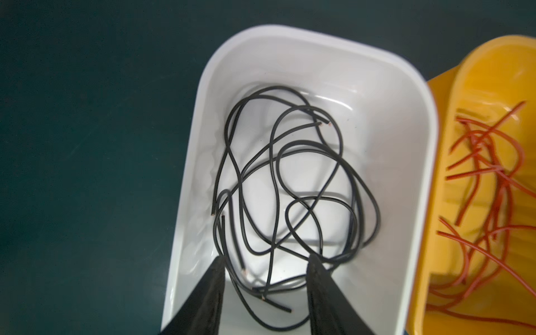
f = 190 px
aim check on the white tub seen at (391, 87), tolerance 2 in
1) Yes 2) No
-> 2
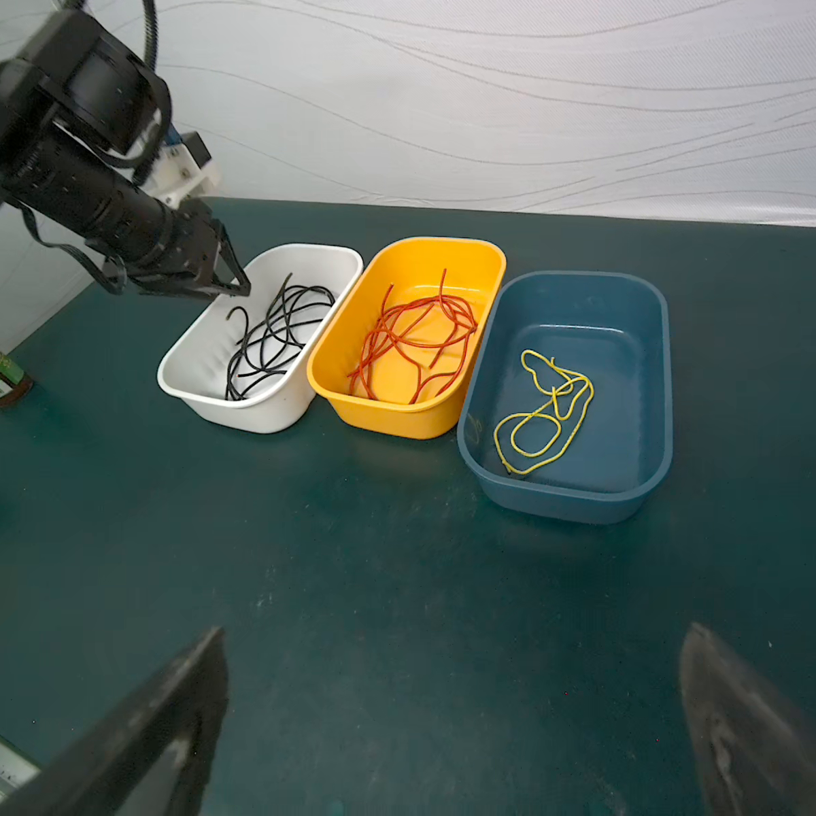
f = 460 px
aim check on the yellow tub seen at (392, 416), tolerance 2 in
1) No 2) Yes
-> 1
